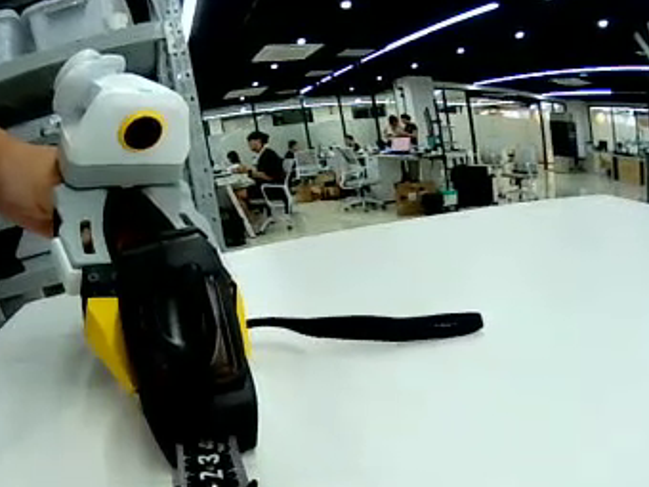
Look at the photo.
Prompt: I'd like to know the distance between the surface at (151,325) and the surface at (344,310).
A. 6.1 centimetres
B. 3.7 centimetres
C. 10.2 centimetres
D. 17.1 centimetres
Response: D

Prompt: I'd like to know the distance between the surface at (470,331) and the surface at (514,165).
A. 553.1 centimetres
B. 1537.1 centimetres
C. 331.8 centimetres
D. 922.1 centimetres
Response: A

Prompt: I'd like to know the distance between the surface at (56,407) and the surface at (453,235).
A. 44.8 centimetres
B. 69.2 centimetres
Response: A

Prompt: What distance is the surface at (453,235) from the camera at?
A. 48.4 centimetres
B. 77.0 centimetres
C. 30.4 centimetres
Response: A

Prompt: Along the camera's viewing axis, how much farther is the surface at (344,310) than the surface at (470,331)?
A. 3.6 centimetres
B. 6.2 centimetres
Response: B

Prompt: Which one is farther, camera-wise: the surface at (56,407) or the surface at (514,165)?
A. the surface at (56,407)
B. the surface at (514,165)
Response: B

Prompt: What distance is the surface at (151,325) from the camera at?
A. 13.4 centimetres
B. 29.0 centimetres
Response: A

